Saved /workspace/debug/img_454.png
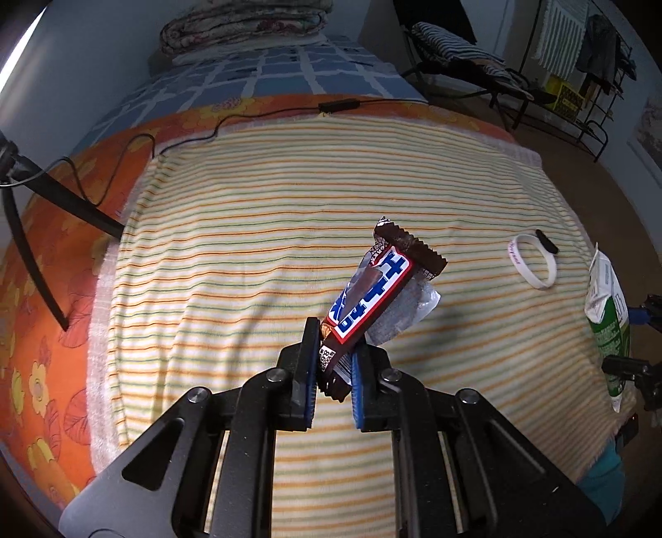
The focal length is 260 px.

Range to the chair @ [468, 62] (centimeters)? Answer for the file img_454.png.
56.5
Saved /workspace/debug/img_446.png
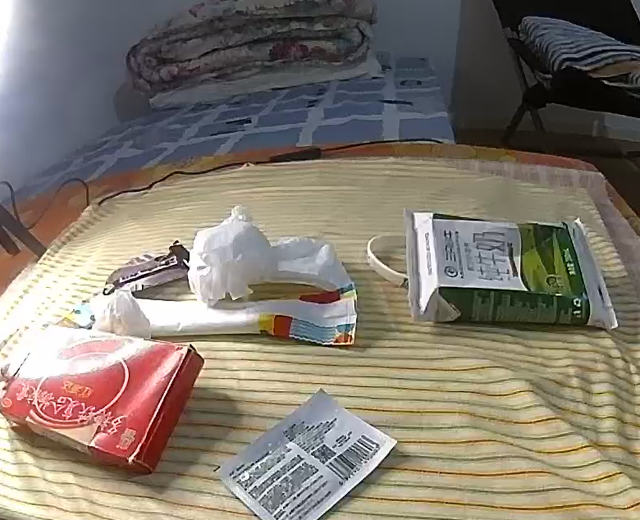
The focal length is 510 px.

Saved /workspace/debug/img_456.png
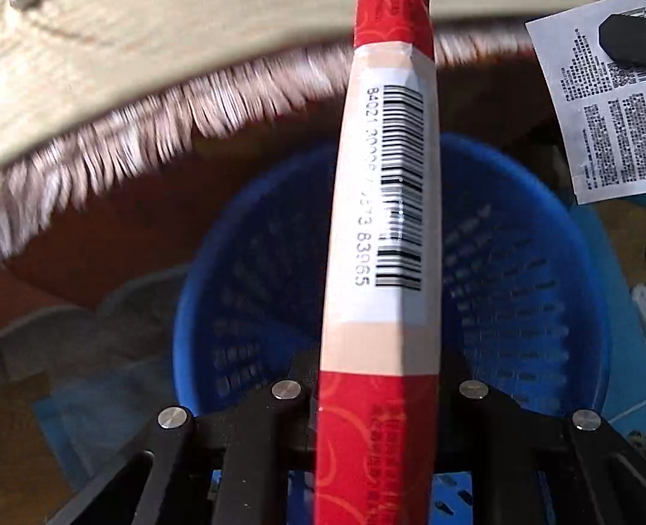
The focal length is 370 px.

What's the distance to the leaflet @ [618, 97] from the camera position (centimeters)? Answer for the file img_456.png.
10.1
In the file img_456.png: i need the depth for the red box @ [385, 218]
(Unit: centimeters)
5.3
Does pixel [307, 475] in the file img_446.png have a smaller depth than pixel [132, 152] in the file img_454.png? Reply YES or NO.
YES
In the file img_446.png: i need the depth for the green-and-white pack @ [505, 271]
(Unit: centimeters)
33.2
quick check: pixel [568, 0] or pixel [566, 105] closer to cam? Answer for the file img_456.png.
pixel [566, 105]
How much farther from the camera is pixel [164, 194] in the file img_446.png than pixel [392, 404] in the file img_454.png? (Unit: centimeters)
54.0
